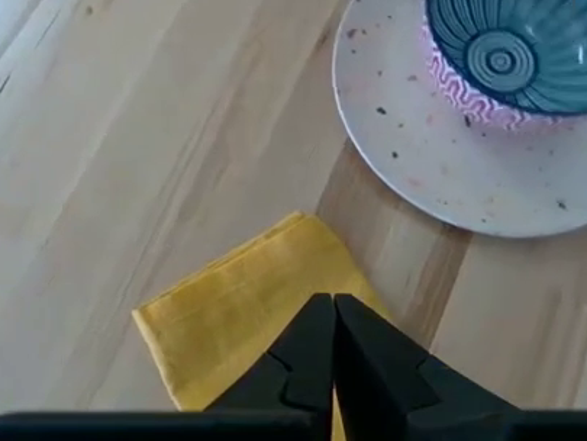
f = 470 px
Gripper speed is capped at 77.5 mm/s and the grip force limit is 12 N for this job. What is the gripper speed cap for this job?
The gripper speed cap is 77.5 mm/s.
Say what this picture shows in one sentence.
The picture shows a black gripper above a folded yellow cloth on a wooden surface, with a speckled plate and a blue-green bowl nearby.
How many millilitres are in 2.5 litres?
There are 2500 millilitres in 2.5 litres.
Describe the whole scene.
A folded yellow cloth lies on a light wooden surface, partly hidden by a black gripper at the bottom. At the upper right is a pale speckled plate holding a blue-green ridged bowl, with a pink and white wavy-patterned piece beneath the bowl.
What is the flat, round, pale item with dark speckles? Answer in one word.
Plate
How far is the point at (542, 388) located from the napkin at (222, 334)? (in inches) Answer in JSON.
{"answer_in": 6.8}
Does the gap between the lens and the napkin at (222, 334) exceed 6 inches? Answer in JSON.
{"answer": true}
